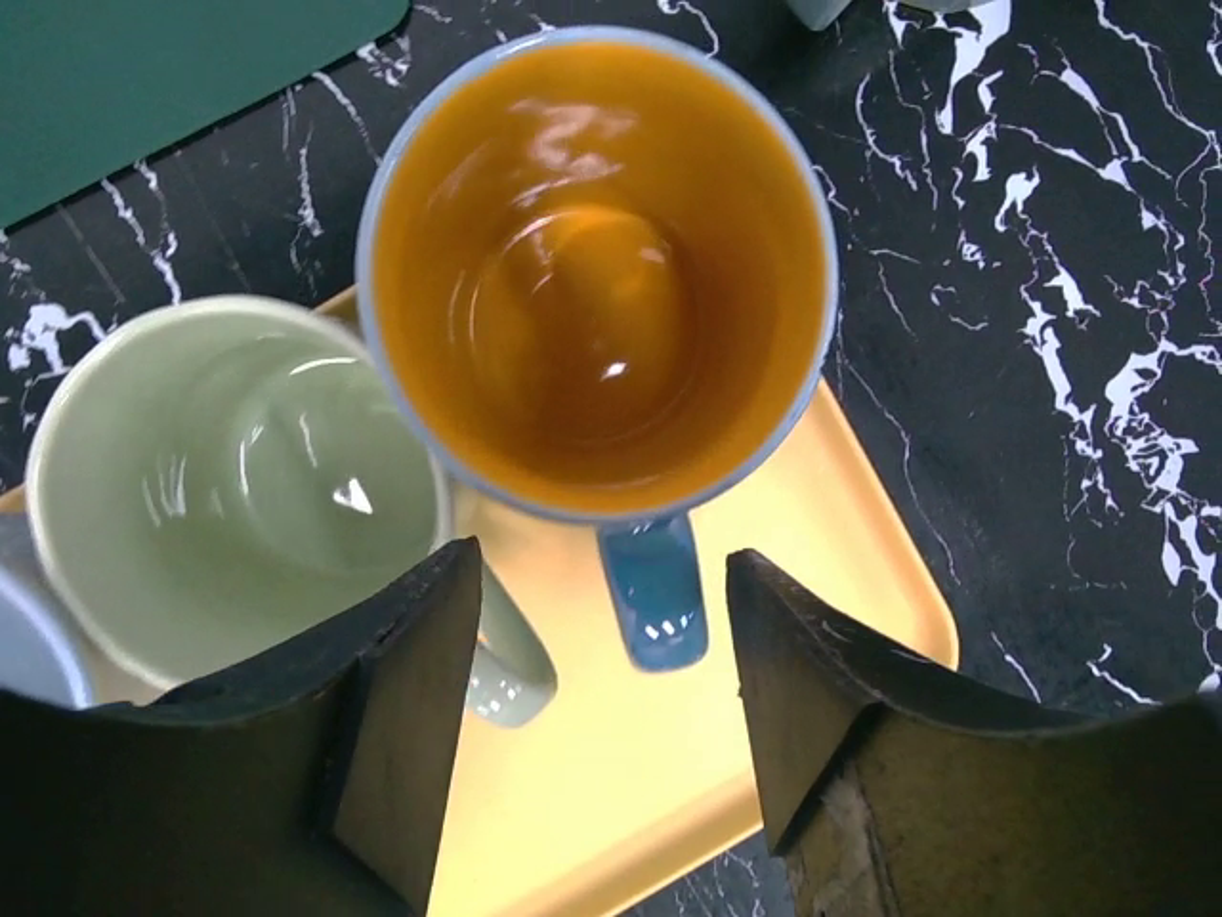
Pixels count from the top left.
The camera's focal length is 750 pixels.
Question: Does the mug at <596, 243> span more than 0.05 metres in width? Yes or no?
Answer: Yes

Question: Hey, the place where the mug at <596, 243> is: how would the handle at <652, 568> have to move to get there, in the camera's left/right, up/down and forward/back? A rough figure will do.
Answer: 0.01 metres to the left, 0.09 metres up, 0.08 metres forward

